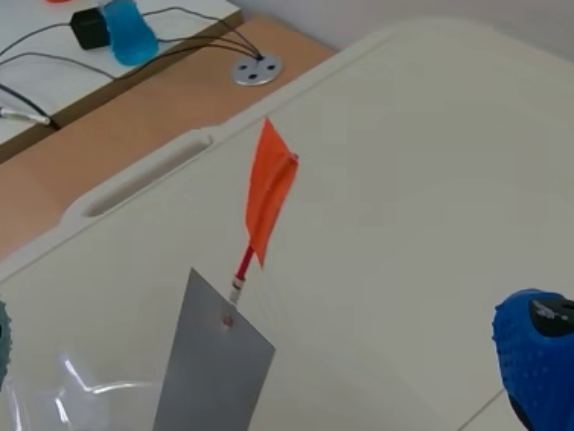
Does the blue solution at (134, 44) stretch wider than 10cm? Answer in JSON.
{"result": false}
